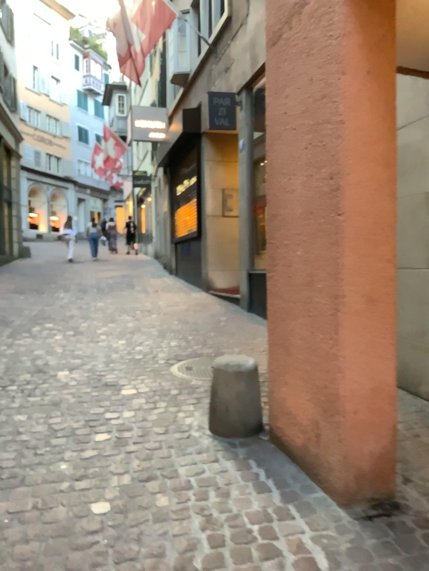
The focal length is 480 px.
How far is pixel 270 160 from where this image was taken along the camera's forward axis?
2584mm

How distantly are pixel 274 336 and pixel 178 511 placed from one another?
3.12ft

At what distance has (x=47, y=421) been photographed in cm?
303

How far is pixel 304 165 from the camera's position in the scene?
2318 millimetres

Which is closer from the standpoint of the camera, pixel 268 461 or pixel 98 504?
pixel 98 504

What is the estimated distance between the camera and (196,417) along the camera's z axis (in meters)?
3.05

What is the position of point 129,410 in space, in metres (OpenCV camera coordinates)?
(-0.55, 0.87, 3.17)

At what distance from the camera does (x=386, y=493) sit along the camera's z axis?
83.2 inches

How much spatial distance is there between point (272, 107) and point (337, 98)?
56cm

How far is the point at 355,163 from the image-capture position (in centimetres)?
206

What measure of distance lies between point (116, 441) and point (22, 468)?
506 mm

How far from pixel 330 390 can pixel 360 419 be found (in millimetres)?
182

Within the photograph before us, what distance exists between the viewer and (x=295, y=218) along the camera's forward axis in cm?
239

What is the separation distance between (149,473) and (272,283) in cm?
113

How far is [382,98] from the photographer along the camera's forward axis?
6.66 ft

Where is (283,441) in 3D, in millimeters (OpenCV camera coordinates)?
(363, 841, 2484)

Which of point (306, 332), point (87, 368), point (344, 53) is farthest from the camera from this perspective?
point (87, 368)

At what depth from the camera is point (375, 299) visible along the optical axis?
2.02m

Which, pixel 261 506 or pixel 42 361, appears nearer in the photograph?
pixel 261 506

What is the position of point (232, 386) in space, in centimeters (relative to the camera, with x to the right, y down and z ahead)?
(11, 61, 275)

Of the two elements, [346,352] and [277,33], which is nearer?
[346,352]

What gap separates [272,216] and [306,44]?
0.83 meters

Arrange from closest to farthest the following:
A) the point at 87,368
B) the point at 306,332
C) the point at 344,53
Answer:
1. the point at 344,53
2. the point at 306,332
3. the point at 87,368
